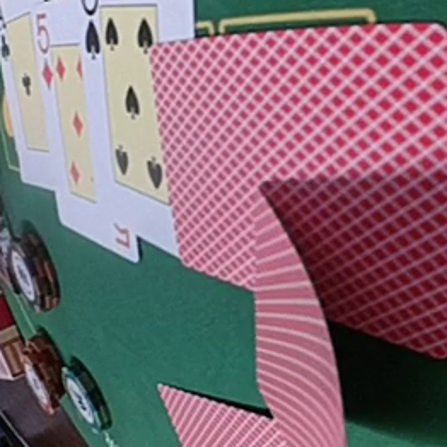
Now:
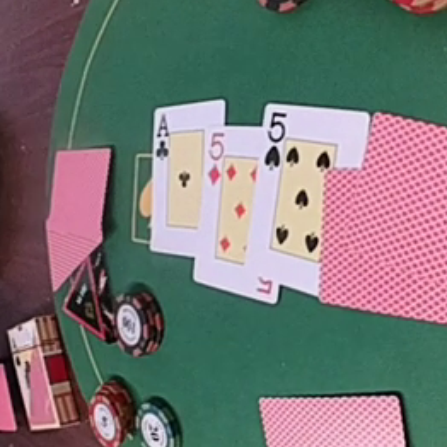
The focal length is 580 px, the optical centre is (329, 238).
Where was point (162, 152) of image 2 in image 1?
[5, 51]
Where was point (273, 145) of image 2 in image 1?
[90, 21]
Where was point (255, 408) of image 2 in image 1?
[157, 395]
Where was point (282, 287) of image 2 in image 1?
[139, 239]
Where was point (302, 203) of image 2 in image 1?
[134, 110]
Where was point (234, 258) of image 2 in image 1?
[86, 194]
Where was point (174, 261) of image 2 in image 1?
[41, 196]
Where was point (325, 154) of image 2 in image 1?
[144, 23]
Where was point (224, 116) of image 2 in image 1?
out of view
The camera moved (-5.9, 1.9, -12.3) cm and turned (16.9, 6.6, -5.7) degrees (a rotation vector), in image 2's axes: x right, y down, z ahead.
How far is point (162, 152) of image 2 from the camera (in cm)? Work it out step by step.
In image 1: (5, 51)
Lens distortion: too large to triangulate
Estimated depth: about 33.8 cm
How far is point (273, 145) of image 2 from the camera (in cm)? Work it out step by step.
In image 1: (90, 21)
Lens distortion: too large to triangulate
Estimated depth: about 28.6 cm
